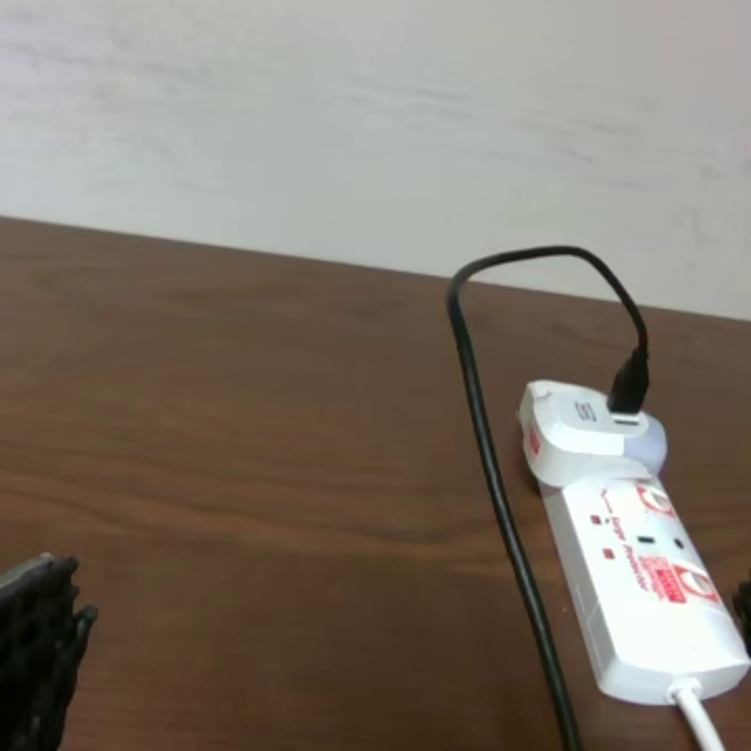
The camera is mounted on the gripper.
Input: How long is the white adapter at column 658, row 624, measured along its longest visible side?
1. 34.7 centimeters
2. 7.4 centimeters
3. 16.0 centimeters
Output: 3
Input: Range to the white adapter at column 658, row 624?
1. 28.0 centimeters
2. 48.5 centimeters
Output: 1
